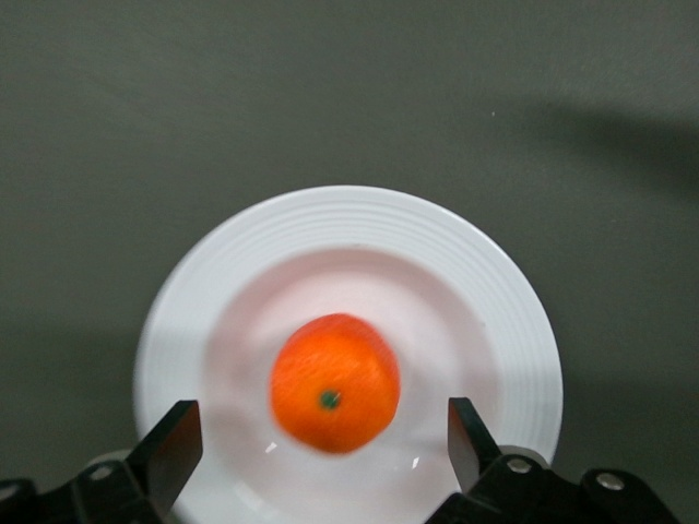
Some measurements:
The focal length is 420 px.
- TCP to the round glossy white plate @ (x=513, y=317) along tool axis: 59 mm
- side offset from the fingertips to the round glossy white plate @ (x=513, y=317): Right by 94 mm
- fingers-to-round glossy white plate @ (x=513, y=317) vertical offset, tool frame: Up by 31 mm
